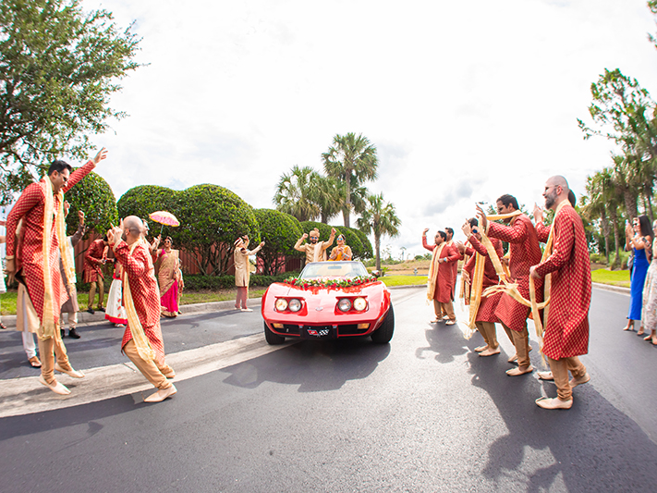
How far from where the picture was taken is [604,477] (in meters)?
2.20

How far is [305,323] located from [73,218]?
907cm

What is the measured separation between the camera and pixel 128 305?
335cm

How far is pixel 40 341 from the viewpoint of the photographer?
3.26 m

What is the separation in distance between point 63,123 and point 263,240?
8193 millimetres

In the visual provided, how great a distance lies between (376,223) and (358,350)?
3053 centimetres

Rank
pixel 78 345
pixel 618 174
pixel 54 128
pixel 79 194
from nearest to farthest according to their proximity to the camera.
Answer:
pixel 78 345
pixel 79 194
pixel 54 128
pixel 618 174

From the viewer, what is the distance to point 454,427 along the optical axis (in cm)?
283

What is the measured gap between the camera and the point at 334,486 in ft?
6.82

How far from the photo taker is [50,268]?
3422mm

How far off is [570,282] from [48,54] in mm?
14917

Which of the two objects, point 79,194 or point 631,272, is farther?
point 79,194

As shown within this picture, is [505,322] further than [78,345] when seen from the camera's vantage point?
No

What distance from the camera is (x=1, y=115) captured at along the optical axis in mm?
10694

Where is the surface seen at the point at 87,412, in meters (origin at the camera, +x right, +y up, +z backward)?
(-2.06, -1.42, -3.04)

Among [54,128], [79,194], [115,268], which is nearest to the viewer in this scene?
[115,268]

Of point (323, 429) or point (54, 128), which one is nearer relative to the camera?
point (323, 429)

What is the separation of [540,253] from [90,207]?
11.0 m

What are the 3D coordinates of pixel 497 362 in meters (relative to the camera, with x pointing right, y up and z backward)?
(2.14, -1.46, -4.67)

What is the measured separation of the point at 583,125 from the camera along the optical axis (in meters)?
24.9

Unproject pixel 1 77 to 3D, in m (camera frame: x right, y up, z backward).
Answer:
(-9.83, 5.08, -10.67)

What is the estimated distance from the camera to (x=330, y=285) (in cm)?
519

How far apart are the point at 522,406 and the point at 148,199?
40.6ft
